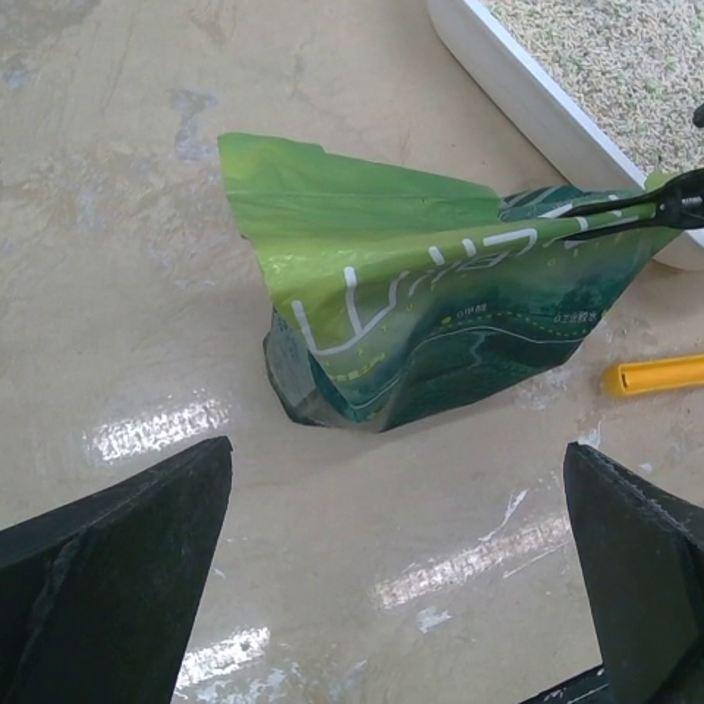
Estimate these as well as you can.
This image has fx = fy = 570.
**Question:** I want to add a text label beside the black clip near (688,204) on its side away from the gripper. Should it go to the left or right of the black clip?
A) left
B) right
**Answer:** B)

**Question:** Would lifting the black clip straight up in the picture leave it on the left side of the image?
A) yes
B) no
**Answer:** B)

